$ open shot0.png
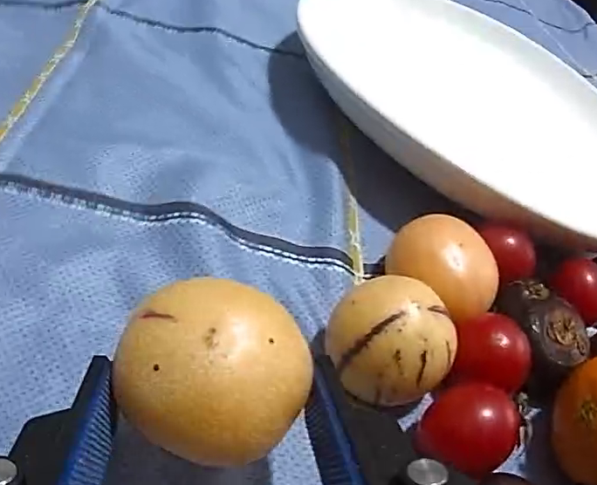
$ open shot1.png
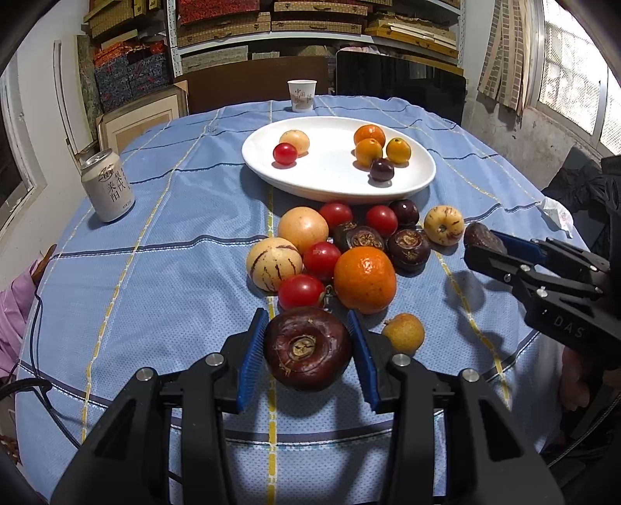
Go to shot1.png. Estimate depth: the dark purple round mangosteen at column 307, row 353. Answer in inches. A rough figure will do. The camera is 4 inches from the dark purple round mangosteen at column 307, row 353.
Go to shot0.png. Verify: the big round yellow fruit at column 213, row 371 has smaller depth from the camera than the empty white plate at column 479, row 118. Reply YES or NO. YES
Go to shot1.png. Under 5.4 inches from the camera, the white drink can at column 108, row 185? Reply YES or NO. NO
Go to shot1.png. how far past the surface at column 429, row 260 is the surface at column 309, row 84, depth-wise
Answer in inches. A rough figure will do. Roughly 11 inches farther from the camera.
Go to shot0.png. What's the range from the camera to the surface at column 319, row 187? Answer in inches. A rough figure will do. Looks like 9 inches.
